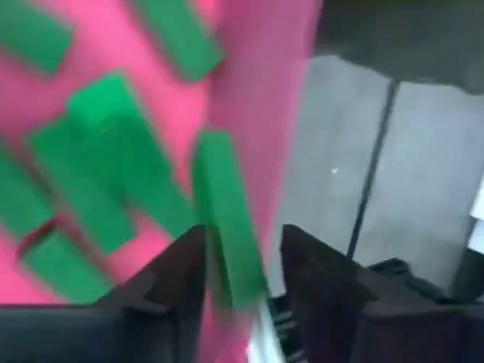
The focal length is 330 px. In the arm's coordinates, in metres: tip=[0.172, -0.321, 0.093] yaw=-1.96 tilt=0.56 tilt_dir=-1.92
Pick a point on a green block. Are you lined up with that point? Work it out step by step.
Green block: at (230, 237)
Spot straight below the gripper: (247, 241)
Error right in the picture ~ -0.008 m
Error up in the picture ~ 0.003 m
Picture right, in the arm's axes = (cos(yaw), sin(yaw)) = (cos(-1.96), sin(-1.96)) = (-0.379, -0.925)
Picture up, in the arm's axes = (-sin(yaw), cos(yaw)) = (0.925, -0.379)
Move = error right * picture right + error up * picture up = -0.008 * (-0.379, -0.925) + 0.003 * (0.925, -0.379) = (0.006, 0.006) m
Goal = tip + move = (0.172, -0.321) + (0.006, 0.006) = (0.178, -0.315) m
Length of the move = sqrt(0.006**2 + 0.006**2) = 0.008 m
Lined up (within 0.02 m)? 0.008 < 0.02, so yes
